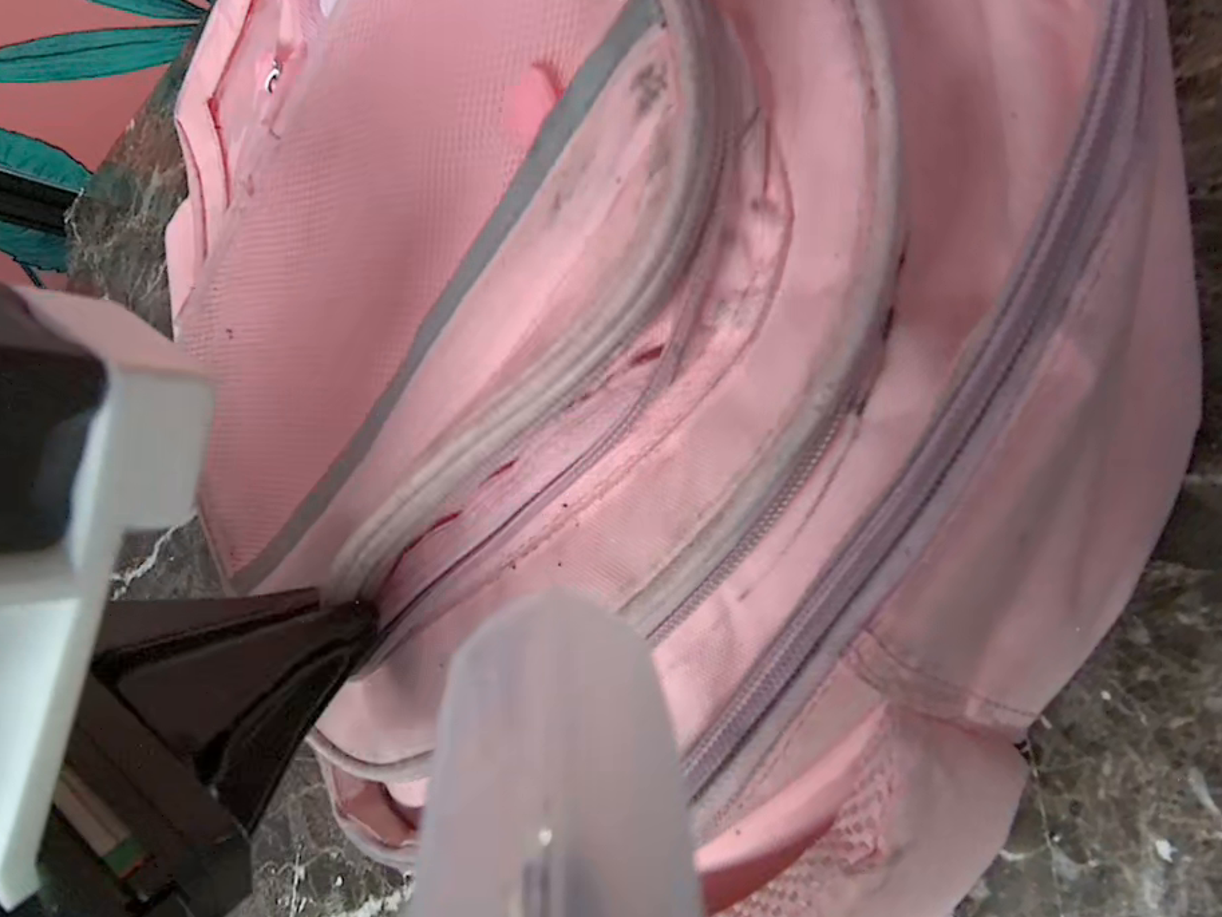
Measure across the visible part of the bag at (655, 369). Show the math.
Real size ≈ 28.7 cm
Opposite edges: (175, 301), (1189, 445)
Size in the image = √((1189 - 175)² + (445 - 301)²) = 1024 px
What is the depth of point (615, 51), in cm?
18.6
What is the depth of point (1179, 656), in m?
0.18
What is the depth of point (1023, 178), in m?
0.16
